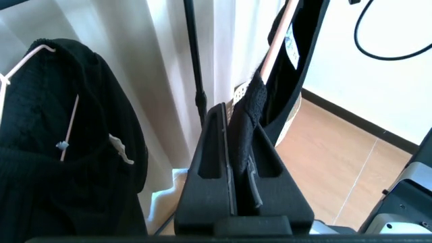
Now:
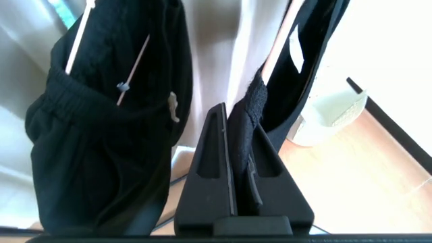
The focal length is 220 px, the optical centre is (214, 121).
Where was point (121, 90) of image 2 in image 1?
[62, 148]
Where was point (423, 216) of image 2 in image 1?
[384, 173]
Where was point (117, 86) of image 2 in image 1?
[56, 145]
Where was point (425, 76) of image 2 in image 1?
[335, 60]
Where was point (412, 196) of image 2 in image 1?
[369, 159]
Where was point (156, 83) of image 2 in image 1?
[94, 133]
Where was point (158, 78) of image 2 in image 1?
[94, 128]
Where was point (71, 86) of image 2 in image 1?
[0, 154]
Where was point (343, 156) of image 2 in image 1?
[304, 146]
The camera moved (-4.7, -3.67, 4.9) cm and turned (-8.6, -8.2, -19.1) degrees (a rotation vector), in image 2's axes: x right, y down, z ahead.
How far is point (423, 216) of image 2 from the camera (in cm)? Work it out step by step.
In image 1: (384, 173)
Lens distortion: small
Corrected for the turn = (384, 173) rotated by (8.6, 8.2, 19.1) degrees = (406, 205)
Disparity in x = 406 - 423 = -17 px
Pixels from centre = 406 - 214 = 192 px
Depth = (focal length × move right - pixels from centre × move ahead) / disparity = (220 × (-4.7) - 192 × 4.9) / (-17) = (-1034 - 940.8) / (-17) = -1974.8 / (-17) = 116.2 cm
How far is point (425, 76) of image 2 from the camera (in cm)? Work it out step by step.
In image 1: (335, 60)
Lens distortion: small
Corrected for the turn = (335, 60) rotated by (8.6, 8.2, 19.1) degrees = (408, 71)
Disparity in x = 408 - 425 = -17 px
Pixels from centre = 408 - 214 = 194 px
Depth = (focal length × move right - pixels from centre × move ahead) / disparity = (220 × (-4.7) - 194 × 4.9) / (-17) = (-1034 - 950.6) / (-17) = -1984.6 / (-17) = 116.7 cm
